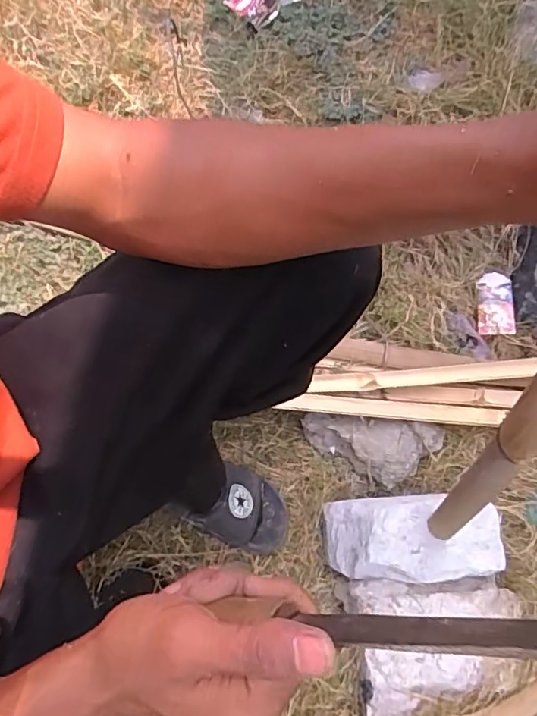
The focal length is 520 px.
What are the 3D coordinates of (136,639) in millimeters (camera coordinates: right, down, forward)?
(-55, 116, 215)

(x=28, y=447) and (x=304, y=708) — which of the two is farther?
(x=304, y=708)

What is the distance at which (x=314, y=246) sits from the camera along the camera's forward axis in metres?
0.26

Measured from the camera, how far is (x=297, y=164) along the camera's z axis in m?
0.24

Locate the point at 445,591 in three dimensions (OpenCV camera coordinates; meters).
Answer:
(0.210, 0.277, 0.617)

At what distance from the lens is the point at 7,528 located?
358 mm

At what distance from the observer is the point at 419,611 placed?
0.60 metres

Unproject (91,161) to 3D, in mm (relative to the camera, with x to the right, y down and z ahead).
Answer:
(-92, -103, 272)

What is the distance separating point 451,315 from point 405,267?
117 millimetres

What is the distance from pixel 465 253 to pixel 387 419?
32.4 cm

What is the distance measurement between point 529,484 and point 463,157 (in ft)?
2.16

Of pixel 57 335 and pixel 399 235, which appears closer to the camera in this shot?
pixel 399 235

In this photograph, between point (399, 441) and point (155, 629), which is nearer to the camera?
point (155, 629)

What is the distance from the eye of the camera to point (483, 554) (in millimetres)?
602

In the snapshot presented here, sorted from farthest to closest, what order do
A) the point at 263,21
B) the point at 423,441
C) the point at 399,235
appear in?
the point at 263,21
the point at 423,441
the point at 399,235

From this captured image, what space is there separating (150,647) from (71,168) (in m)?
0.23

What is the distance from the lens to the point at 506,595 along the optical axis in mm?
628

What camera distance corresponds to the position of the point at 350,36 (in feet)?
3.62

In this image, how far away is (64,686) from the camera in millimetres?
222

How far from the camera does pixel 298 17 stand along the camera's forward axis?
3.667 ft

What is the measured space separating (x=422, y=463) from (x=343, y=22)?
944mm

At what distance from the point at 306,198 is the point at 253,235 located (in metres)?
0.03

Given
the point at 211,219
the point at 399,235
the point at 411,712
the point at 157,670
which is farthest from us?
the point at 411,712
